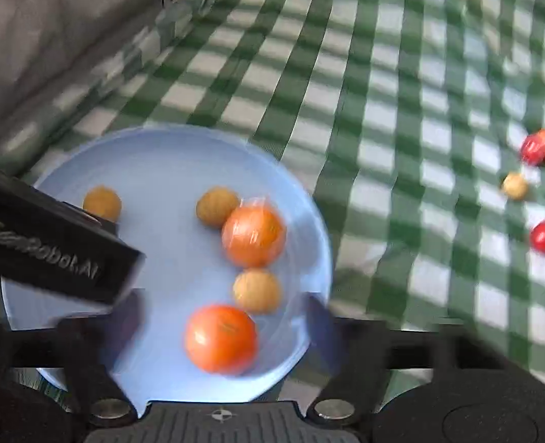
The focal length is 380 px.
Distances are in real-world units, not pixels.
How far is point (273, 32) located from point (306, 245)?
293 mm

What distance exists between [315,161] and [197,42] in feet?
0.653

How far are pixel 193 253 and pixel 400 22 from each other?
389 millimetres

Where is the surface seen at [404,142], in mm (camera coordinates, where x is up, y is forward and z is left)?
(72, 339, -125)

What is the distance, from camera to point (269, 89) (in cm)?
35.0

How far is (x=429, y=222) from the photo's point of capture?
28.9 centimetres

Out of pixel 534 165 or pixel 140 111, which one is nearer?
pixel 140 111

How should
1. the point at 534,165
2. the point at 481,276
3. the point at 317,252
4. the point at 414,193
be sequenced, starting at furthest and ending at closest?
the point at 534,165, the point at 414,193, the point at 481,276, the point at 317,252

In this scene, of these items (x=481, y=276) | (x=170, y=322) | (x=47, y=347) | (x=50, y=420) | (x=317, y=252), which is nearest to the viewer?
(x=50, y=420)

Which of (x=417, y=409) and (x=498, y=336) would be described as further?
(x=498, y=336)

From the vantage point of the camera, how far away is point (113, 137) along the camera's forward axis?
0.249 m

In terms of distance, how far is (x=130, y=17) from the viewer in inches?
13.68

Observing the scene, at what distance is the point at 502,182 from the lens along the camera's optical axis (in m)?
0.332

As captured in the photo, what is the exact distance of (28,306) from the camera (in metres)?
0.181

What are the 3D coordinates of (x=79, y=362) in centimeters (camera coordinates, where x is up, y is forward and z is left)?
(-3.0, 6.8, 3.9)

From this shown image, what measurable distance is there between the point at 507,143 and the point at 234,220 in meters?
0.336

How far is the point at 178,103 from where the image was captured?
319 millimetres

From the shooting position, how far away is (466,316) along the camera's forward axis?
0.247m

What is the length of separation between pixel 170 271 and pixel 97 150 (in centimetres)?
10.3

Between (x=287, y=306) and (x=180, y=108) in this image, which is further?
(x=180, y=108)

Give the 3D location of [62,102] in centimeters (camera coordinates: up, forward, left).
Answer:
(9.9, 27.0, 17.2)

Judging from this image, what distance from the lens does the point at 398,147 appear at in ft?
1.095

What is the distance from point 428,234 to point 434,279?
3.9 cm
